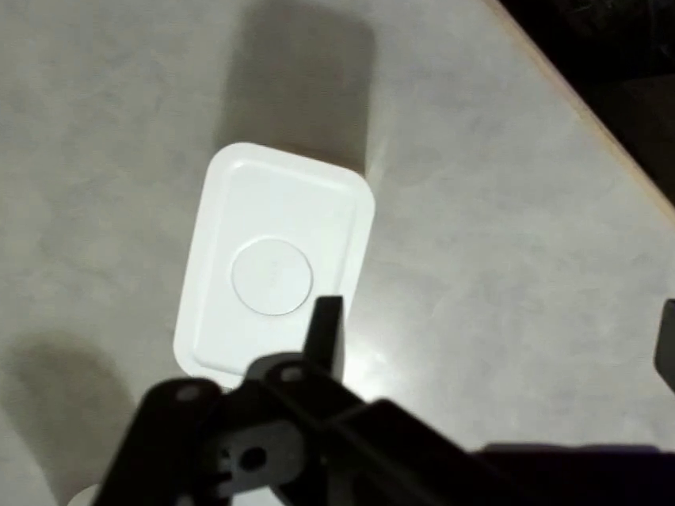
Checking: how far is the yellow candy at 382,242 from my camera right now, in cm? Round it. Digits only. can't see any yellow candy
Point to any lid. 274,260
